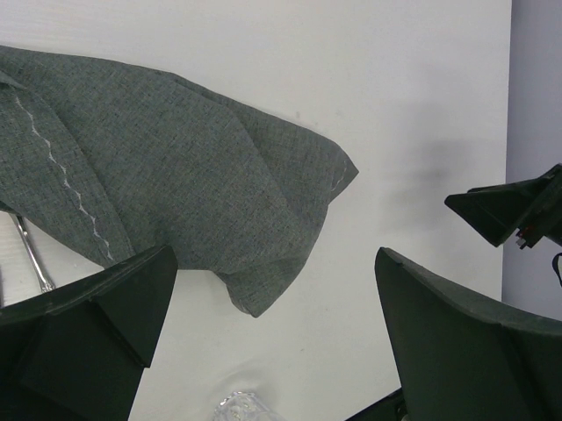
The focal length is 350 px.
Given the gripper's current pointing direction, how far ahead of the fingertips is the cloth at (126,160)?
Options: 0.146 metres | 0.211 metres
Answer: 0.146 metres
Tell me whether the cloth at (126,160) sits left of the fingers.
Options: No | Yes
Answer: Yes
